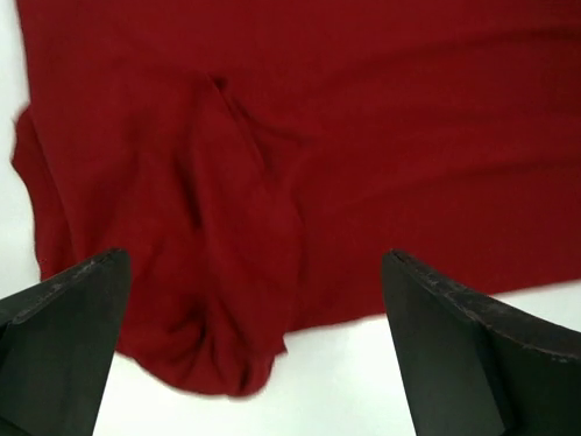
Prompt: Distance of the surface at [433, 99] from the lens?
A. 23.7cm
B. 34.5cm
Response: B

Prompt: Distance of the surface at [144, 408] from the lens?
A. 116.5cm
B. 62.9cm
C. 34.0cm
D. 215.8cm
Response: C

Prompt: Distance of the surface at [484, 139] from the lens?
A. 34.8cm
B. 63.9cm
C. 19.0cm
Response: A

